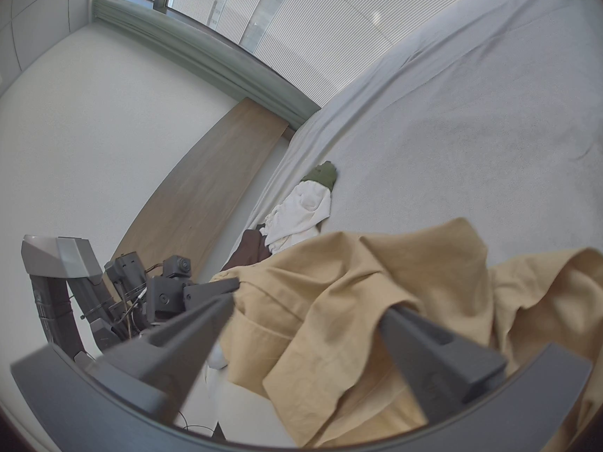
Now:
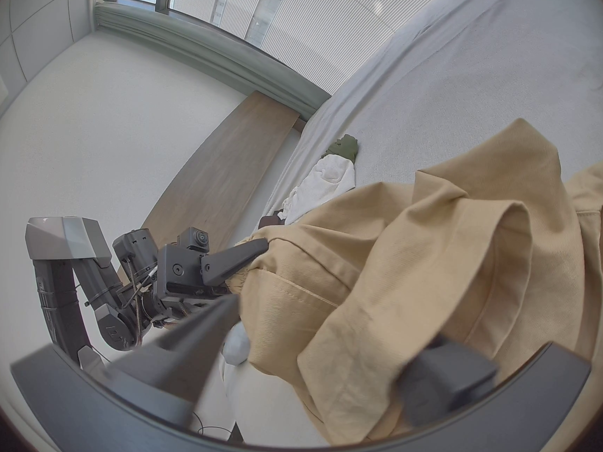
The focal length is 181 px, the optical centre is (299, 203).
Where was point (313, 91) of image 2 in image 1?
[303, 101]
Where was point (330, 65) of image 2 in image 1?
[321, 77]
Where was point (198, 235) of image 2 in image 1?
[181, 263]
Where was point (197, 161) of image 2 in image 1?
[184, 167]
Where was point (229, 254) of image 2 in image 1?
[207, 289]
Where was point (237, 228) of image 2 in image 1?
[221, 237]
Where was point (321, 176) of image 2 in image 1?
[299, 202]
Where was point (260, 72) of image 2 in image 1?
[252, 80]
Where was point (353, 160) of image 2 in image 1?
[331, 188]
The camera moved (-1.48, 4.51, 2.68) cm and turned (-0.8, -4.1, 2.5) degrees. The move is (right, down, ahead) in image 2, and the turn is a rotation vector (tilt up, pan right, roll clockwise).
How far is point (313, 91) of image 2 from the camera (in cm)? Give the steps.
In image 1: (303, 101)
Lens distortion: too large to triangulate
Depth by eye: about 109.7 cm
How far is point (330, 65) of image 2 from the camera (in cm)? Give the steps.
In image 1: (321, 77)
Lens distortion: too large to triangulate
Depth by eye: about 101.0 cm
